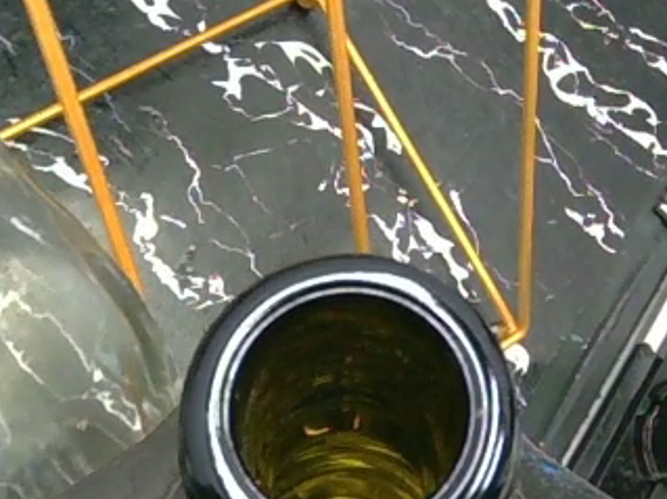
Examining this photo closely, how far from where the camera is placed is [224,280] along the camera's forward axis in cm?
40.7

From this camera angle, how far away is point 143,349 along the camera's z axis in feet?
0.800

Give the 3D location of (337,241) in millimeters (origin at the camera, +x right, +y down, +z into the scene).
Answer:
(2, -4, 432)

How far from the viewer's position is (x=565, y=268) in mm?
473

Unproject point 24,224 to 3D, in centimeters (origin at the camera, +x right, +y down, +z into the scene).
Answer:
(-7.0, -0.6, 20.8)

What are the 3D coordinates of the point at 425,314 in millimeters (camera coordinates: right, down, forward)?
(10, 7, 94)

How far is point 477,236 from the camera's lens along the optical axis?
45.7 centimetres

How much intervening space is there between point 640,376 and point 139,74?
296mm

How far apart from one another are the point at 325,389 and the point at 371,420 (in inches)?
0.41

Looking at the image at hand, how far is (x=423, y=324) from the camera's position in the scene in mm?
95

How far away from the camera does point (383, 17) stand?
1.520 feet

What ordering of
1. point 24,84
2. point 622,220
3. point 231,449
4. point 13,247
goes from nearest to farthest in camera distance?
point 231,449 < point 13,247 < point 24,84 < point 622,220

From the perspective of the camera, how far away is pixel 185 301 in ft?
1.309

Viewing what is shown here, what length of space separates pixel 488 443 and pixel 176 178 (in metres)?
0.335

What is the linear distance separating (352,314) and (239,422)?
0.66 inches

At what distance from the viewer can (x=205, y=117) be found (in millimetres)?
419

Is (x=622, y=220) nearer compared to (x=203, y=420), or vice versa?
(x=203, y=420)

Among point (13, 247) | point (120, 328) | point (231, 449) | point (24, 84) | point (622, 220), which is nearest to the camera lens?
point (231, 449)

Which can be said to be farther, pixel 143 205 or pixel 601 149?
pixel 601 149

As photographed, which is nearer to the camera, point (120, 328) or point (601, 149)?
point (120, 328)

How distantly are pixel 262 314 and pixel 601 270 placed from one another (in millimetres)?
415

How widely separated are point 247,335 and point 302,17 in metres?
0.373

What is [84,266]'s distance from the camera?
226mm
